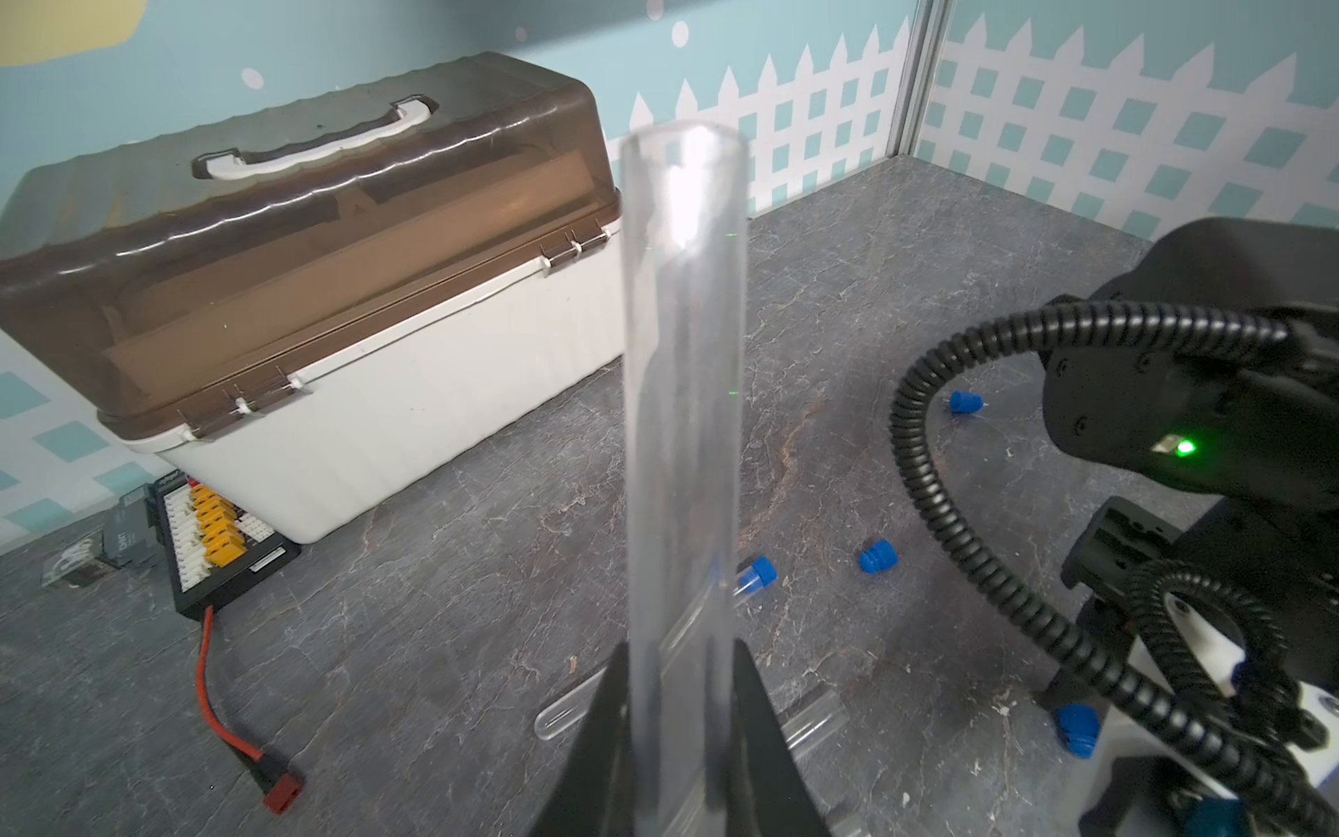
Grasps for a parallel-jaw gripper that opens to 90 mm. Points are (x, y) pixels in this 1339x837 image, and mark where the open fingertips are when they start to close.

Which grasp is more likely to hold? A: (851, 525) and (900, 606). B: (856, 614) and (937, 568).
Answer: A

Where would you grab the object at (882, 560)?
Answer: [[858, 539], [896, 589]]

